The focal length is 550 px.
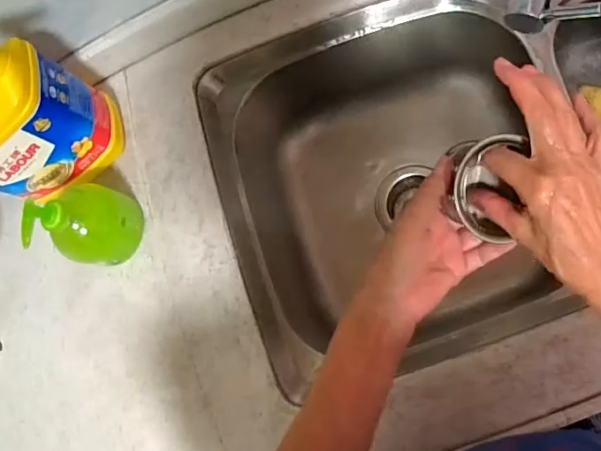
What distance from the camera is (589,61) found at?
69.6 cm

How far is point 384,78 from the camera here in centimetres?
74.0

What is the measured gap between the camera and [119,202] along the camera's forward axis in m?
0.573

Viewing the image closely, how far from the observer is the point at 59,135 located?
1.755 feet

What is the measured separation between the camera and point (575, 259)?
1.034 feet

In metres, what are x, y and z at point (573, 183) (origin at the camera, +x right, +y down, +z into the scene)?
(0.170, -0.030, 0.313)

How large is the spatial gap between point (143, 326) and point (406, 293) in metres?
0.337

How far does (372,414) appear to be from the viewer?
37.4cm

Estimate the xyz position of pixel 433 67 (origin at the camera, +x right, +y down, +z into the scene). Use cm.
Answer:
(17.5, -22.3, 72.4)

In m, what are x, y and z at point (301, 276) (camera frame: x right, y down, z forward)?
(0.001, 0.070, 0.756)

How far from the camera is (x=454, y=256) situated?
41.2 centimetres

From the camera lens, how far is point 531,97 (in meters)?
0.328

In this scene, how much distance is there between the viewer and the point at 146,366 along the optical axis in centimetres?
58.6
